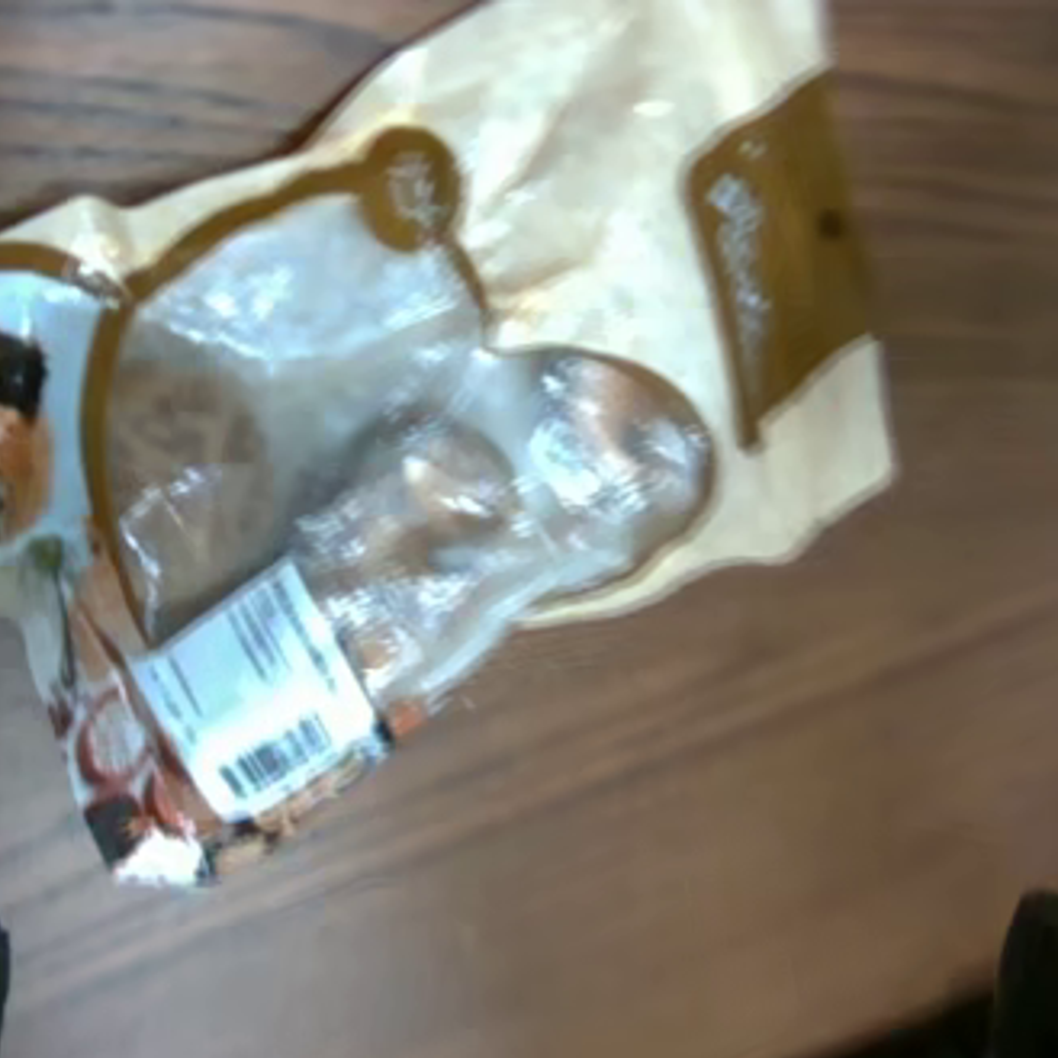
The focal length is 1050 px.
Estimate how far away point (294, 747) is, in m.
0.221
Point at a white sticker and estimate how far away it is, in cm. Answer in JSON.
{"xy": [255, 689], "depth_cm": 21.0}
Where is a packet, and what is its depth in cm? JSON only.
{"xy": [332, 416], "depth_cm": 20.5}
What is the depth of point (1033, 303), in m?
0.297
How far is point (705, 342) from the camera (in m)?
0.235
